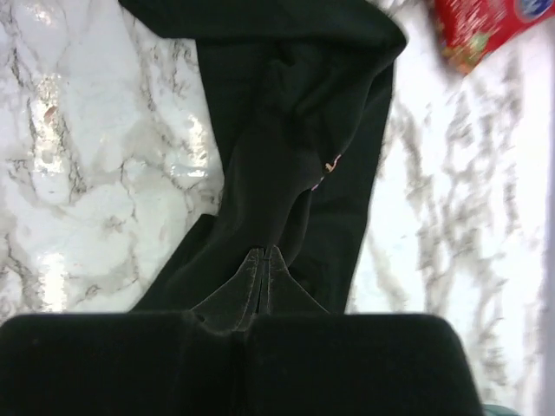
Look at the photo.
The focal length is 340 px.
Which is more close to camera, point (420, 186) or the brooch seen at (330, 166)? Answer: The brooch seen at (330, 166) is nearer.
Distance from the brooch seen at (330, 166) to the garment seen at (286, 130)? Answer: ~2.0 in
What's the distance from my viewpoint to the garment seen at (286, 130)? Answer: Maybe 12.2 in.
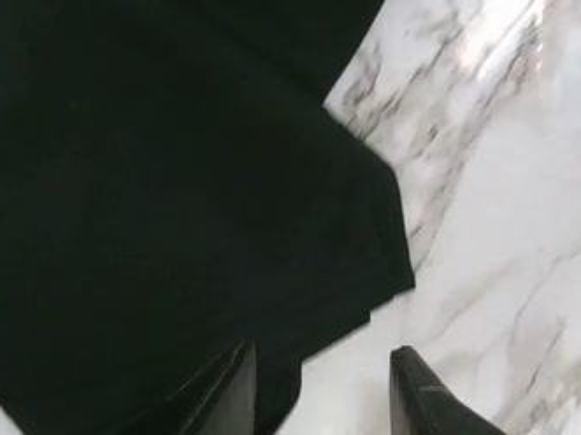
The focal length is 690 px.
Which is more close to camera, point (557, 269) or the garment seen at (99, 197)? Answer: The garment seen at (99, 197) is nearer.
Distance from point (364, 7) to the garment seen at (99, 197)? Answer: ~3.9 in
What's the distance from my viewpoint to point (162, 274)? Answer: Maybe 8.6 in.
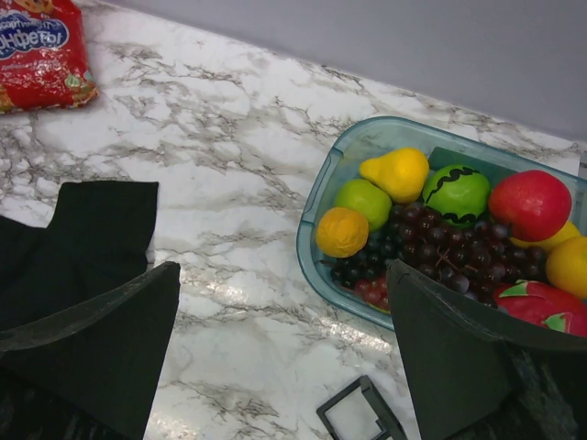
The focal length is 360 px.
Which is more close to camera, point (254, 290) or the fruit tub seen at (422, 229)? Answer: The fruit tub seen at (422, 229) is nearer.
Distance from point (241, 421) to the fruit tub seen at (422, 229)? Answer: ~12.1 in
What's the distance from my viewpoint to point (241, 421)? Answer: Maybe 16.6 in.
